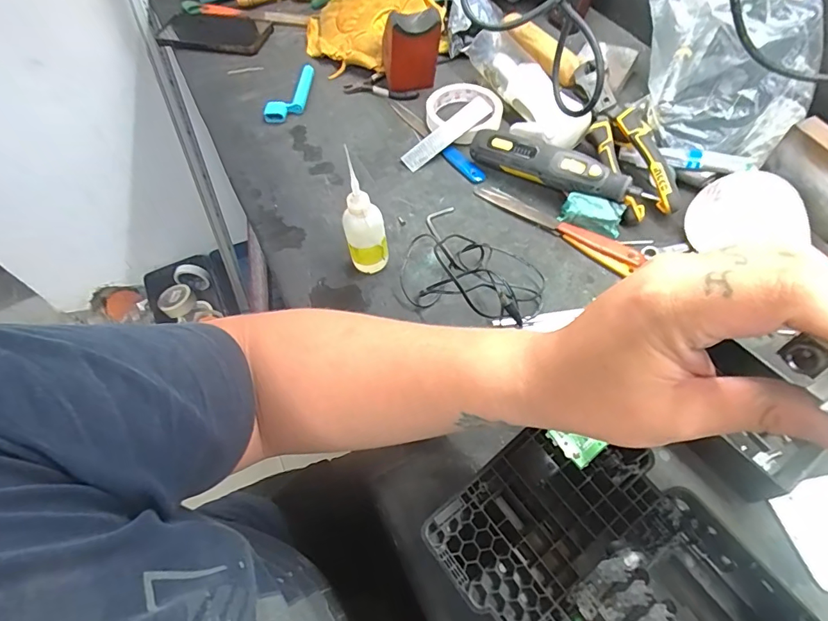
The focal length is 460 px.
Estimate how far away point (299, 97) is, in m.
0.587
